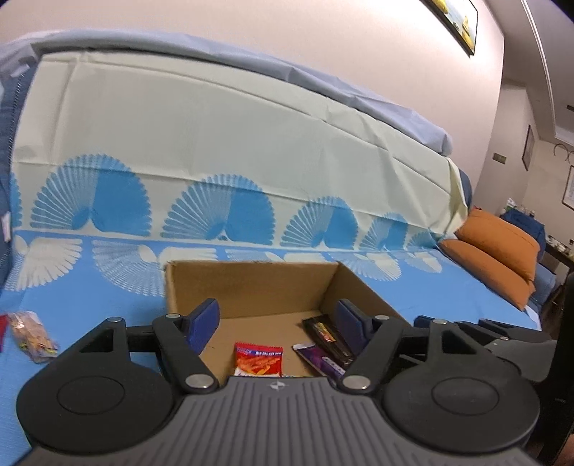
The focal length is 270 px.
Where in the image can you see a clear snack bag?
(31,335)

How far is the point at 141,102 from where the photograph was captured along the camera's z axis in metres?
0.423

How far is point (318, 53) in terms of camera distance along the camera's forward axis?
0.677 meters

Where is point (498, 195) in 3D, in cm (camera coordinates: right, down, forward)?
(238.3, -48.6, 215.1)

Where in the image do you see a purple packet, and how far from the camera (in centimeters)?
(319, 358), 34.2 centimeters

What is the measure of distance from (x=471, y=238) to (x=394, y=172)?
609 mm

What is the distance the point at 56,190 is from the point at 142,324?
319mm

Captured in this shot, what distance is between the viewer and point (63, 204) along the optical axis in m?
0.392

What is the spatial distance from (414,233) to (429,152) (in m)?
0.344

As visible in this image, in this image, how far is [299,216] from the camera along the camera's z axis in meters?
0.689

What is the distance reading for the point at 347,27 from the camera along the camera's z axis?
0.673 meters

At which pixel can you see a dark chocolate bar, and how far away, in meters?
[327, 333], 0.386 meters

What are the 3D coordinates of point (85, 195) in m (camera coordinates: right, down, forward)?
(-0.379, -0.086, 0.415)

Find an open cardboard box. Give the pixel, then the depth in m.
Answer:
[251,283], 0.374 m

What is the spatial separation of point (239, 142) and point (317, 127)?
219mm

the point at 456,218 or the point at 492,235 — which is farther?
the point at 456,218

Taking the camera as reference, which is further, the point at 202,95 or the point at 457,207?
the point at 457,207

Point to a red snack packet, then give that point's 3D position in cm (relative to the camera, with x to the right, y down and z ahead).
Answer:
(258, 360), at (-2.6, 14.8, 30.2)

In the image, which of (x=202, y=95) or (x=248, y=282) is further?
(x=202, y=95)

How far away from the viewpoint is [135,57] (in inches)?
15.32

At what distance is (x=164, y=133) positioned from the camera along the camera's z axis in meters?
0.467

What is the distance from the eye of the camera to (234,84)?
0.509m
